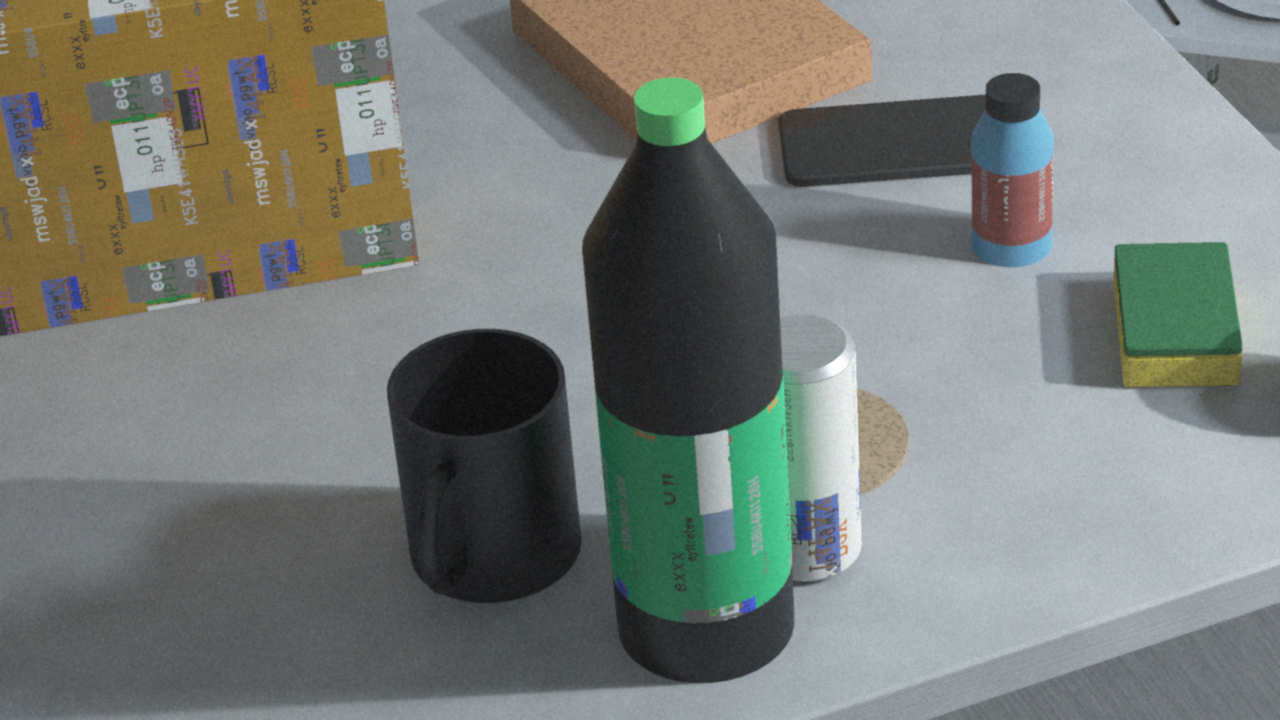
1. I'd like the distance from the camera to the can @ [821, 445].
Options: 2.71 m | 0.91 m | 1.57 m | 4.66 m
1.57 m
2. Figure out the depth difference between the sponge @ [1177, 315] and the closer bottle @ [690, 402]
Options: 0.14 m | 0.07 m | 0.27 m
0.27 m
3. i need the depth for the mug @ [486, 486]
Options: 0.95 m | 1.58 m
1.58 m
